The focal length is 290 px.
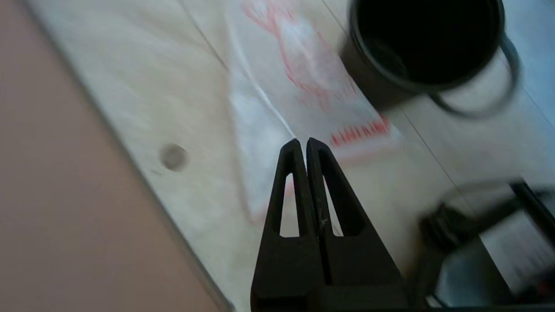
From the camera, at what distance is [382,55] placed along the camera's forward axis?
0.73 meters

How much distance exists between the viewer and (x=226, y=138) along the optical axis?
0.72 metres

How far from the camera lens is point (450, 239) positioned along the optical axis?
0.47 m

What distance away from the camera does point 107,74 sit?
731 millimetres

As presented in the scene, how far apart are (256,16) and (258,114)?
0.19 metres

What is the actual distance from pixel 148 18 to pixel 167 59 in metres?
0.12

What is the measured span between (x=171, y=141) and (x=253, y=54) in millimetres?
299

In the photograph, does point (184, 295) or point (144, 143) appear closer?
point (184, 295)

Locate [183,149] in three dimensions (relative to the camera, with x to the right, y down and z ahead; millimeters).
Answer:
(-228, -16, 710)

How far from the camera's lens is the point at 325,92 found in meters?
0.55

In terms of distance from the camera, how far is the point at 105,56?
73.6 cm

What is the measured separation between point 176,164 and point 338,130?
386mm

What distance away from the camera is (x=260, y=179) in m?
0.64

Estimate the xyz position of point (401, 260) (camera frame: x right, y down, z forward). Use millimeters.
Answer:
(291, 246, 685)

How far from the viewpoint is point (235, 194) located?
27.33 inches

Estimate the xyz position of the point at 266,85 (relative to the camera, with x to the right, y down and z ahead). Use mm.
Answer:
(-23, -142, 596)

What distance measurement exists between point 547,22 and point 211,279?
1069 mm

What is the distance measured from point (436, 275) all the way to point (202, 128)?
569mm

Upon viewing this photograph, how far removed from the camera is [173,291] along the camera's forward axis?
51.1 cm

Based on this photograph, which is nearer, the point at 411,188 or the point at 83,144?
the point at 83,144
